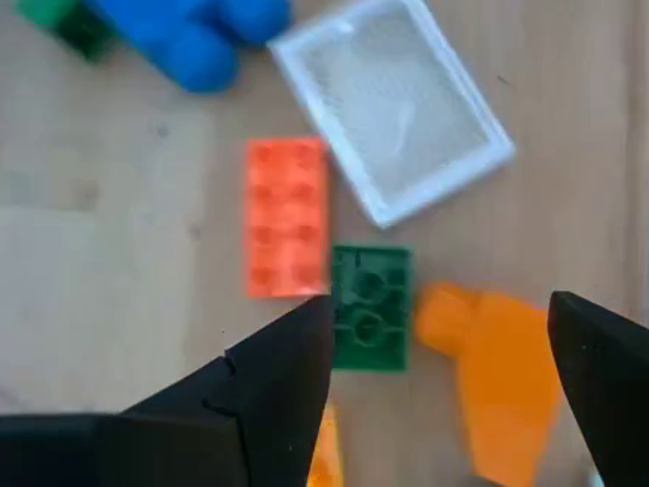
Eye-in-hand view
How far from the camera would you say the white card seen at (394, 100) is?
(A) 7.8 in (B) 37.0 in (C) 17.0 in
(A) 7.8 in
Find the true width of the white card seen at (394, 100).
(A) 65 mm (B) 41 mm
(A) 65 mm
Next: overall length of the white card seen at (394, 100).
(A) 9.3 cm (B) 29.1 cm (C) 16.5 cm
(A) 9.3 cm
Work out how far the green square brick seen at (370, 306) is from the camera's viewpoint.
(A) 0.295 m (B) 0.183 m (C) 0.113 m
(B) 0.183 m
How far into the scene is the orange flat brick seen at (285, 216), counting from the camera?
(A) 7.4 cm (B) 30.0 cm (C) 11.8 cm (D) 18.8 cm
(D) 18.8 cm
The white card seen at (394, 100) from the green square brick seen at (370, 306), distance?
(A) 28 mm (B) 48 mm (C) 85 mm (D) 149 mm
(C) 85 mm
